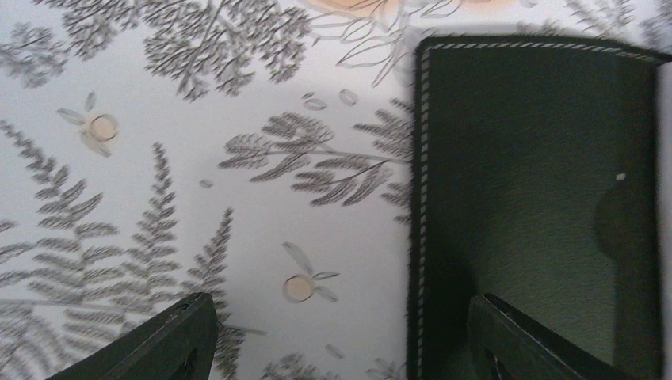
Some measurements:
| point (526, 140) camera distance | 97mm. |
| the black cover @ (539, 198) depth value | 99mm. |
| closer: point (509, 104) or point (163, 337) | Point (163, 337). |
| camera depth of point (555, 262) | 100mm. |
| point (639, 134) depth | 99mm. |
